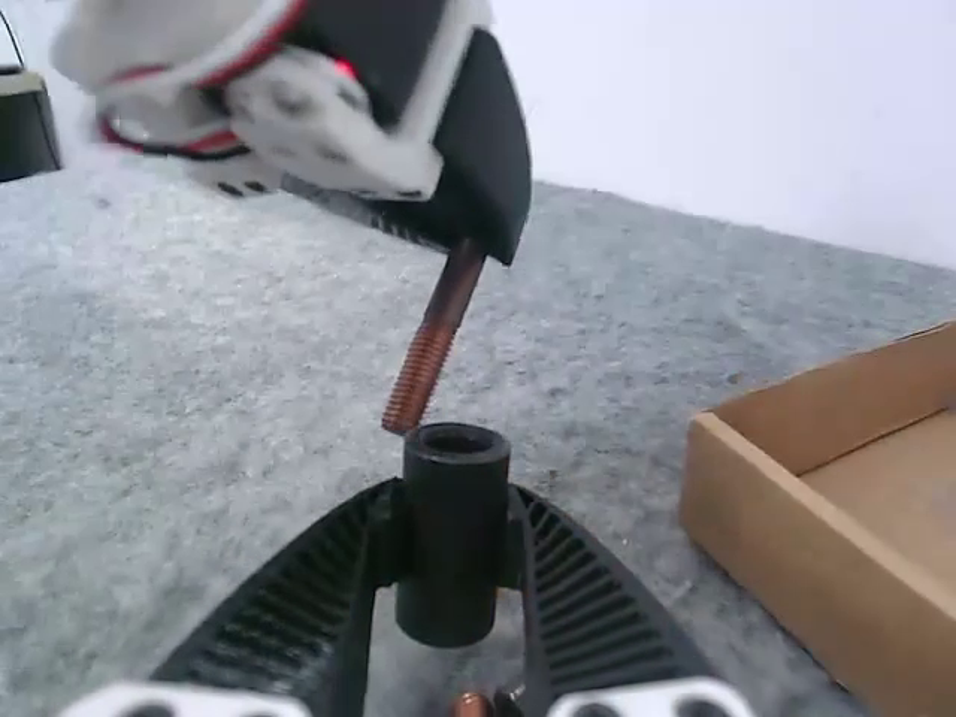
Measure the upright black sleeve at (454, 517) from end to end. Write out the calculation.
Real size ≈ 4.0 cm
Opposite edges: (449, 647), (459, 424)
Size in the image = √((459 − 449)² + (647 − 424)²) = 223 px
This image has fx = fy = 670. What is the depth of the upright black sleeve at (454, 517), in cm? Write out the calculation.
Distance from the camera = focal length × real size / size in the image = 670 × 4.0 / 223 = 12.0 cm
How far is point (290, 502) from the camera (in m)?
0.211
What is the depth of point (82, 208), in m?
0.445
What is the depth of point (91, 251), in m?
0.382
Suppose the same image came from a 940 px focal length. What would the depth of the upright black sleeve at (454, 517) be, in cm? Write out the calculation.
Distance from the camera = focal length × real size / size in the image = 940 × 4.0 / 223 = 16.9 cm
